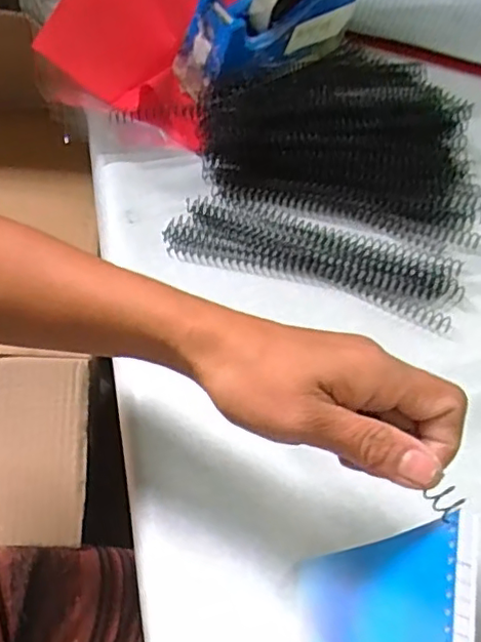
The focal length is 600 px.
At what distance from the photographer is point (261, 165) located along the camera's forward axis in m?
0.521

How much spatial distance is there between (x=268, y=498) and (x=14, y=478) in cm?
24.3

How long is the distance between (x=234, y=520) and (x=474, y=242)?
306 mm

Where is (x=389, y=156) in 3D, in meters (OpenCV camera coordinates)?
(0.117, -0.136, 0.544)

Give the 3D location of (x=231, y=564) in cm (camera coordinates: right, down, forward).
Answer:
(-0.8, 14.8, 36.3)

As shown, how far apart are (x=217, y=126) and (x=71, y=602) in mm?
400

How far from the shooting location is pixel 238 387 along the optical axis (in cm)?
26.8

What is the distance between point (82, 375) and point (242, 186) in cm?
22.4

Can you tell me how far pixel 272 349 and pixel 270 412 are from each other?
1.12 inches

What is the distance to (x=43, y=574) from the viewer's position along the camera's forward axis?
0.446 metres

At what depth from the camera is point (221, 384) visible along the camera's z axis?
0.275m

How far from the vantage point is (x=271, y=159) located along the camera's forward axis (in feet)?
1.701

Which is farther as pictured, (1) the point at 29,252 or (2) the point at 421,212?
(2) the point at 421,212

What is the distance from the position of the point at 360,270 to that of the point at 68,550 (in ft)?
1.087

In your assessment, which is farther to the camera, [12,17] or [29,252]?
[12,17]

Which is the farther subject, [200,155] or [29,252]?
[200,155]

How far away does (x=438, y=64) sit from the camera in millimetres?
635

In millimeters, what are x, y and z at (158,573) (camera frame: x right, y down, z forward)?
(-51, 153, 354)

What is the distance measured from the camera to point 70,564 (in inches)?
18.35

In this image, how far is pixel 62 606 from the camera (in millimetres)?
438

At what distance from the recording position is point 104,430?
700 millimetres
